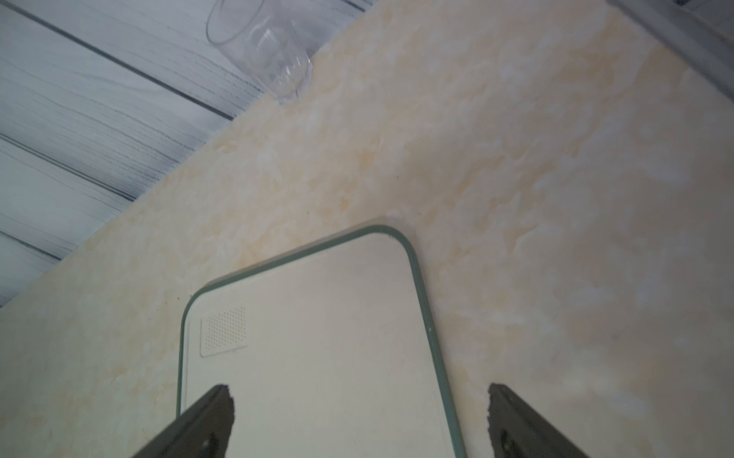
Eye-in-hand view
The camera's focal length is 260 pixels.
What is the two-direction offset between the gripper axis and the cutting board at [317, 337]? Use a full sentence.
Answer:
It's 4.3 centimetres to the left and 9.9 centimetres down in the gripper's frame.
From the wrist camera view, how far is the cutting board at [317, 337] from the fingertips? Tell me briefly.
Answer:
I estimate 15.5 centimetres.
